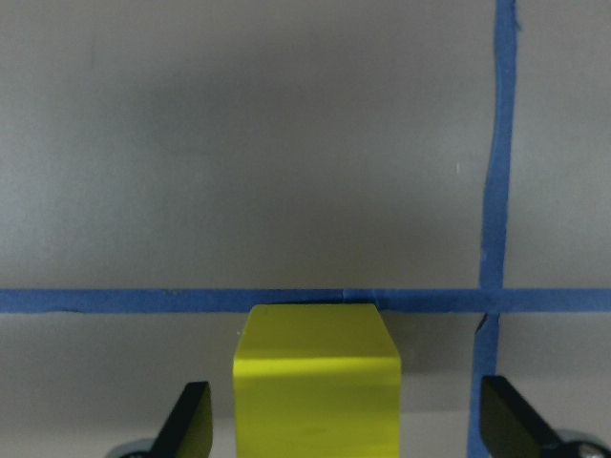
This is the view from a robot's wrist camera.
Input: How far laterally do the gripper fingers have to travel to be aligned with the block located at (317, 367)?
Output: Left 9mm.
